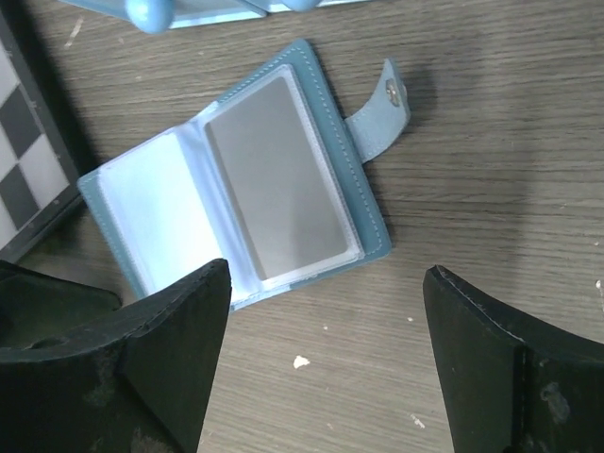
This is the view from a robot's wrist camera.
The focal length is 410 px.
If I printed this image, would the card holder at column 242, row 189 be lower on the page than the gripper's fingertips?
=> no
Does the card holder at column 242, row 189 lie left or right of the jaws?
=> left
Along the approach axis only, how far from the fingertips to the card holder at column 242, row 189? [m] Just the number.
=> 0.060
